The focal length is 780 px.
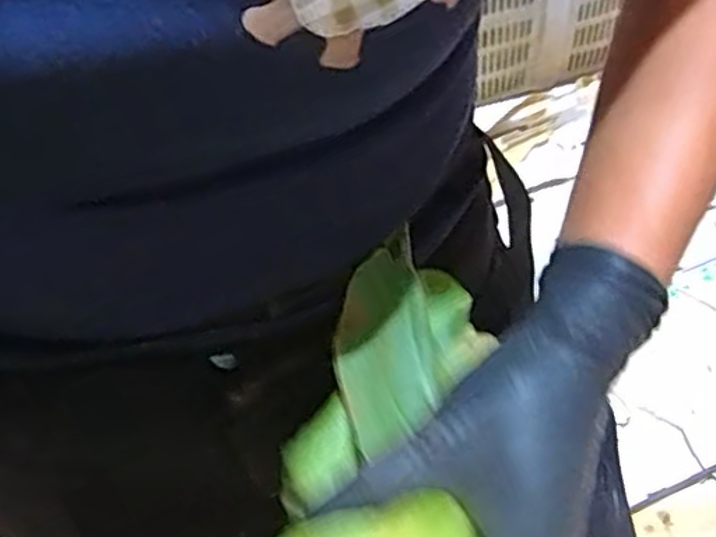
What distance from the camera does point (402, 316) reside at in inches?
12.13

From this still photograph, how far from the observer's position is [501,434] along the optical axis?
252mm

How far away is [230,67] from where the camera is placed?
18.8cm

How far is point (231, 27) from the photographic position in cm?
18.1

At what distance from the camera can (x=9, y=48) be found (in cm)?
17.7

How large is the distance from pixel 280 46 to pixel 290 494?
0.176 m

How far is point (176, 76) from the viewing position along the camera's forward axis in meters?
0.188

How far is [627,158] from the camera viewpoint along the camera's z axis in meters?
0.287

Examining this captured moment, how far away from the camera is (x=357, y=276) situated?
0.315 m

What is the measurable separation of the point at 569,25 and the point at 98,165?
3.514 feet

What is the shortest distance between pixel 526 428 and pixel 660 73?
14.5 centimetres

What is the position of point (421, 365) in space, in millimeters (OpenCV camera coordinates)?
(25, 38, 297)

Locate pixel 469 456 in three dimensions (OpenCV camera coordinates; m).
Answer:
(0.037, 0.063, 0.251)

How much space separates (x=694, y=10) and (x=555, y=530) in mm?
197

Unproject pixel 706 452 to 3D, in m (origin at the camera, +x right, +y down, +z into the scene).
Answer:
(0.424, 0.223, 0.870)

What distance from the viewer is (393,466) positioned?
257 millimetres
